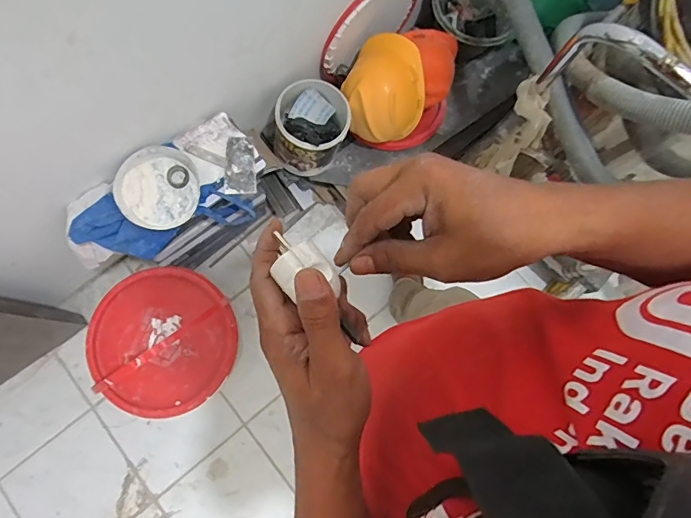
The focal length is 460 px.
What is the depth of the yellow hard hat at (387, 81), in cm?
117.0
